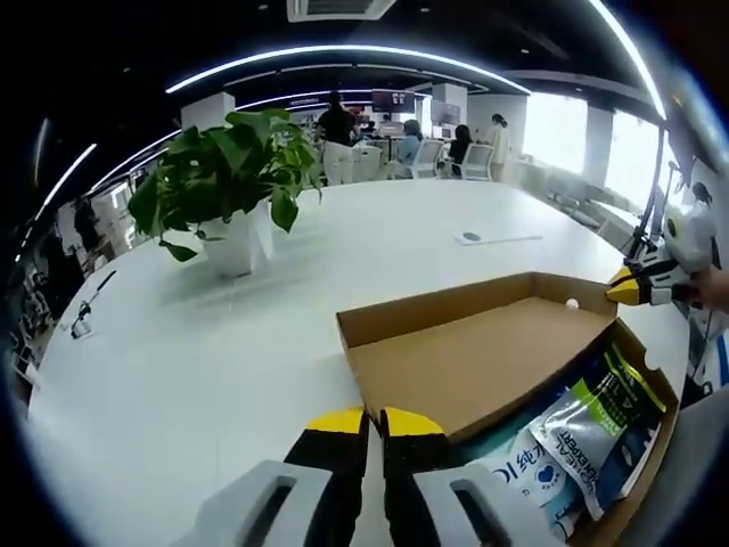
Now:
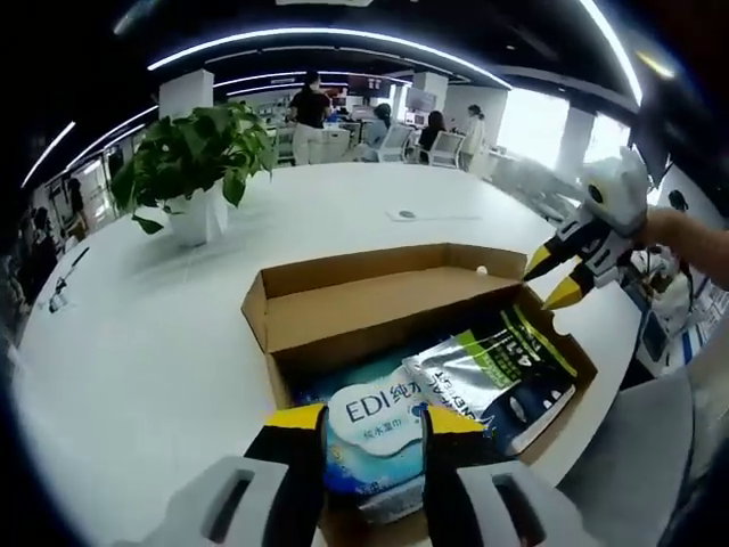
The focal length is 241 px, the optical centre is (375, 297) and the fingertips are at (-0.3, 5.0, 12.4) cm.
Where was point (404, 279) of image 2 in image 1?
[494, 317]
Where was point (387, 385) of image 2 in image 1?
[513, 454]
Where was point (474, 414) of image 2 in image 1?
[595, 469]
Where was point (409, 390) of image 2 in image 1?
[534, 455]
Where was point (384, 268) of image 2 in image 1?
[475, 306]
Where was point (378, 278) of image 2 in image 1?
[469, 318]
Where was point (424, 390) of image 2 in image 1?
[551, 453]
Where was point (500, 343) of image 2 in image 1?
[607, 388]
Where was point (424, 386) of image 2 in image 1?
[551, 450]
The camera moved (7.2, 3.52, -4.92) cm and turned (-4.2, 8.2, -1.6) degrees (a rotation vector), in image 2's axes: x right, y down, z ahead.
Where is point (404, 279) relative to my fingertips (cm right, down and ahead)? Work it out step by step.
Match in image 1: (494, 317)
Lens distortion: too large to triangulate
Estimated depth ~ 32.4 cm
Right of the camera = (x - centre x) * depth / focal length = (404 - 375) * 32.4 / 241 = 3.9 cm
Down from the camera = (y - centre y) * depth / focal length = (279 - 297) * 32.4 / 241 = -2.4 cm
Offset = (right, down, depth) - fingertips = (3.9, -2.4, 32.4) - (-0.3, 5.0, 12.4) = (4.2, -7.4, 20.0) cm
Between the fingers? no
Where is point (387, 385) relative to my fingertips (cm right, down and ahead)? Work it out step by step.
Match in image 1: (513, 454)
Lens distortion: too large to triangulate
Estimated depth ~ 20.5 cm
Right of the camera ~ 1.1 cm
Down from the camera ~ 7.9 cm
Offset = (right, down, depth) - fingertips = (1.1, 7.9, 20.5) - (-0.3, 5.0, 12.4) = (1.4, 2.9, 8.1) cm
Between the fingers? no
